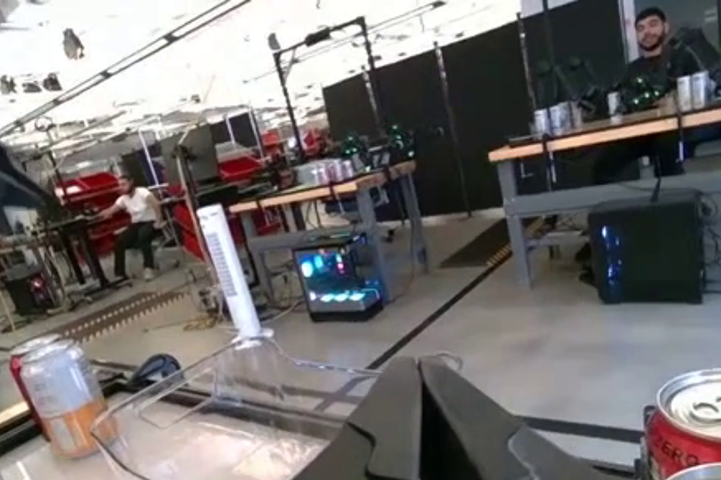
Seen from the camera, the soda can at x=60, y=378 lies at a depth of 58 centimeters.
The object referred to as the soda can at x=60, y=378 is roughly 13 centimeters long.
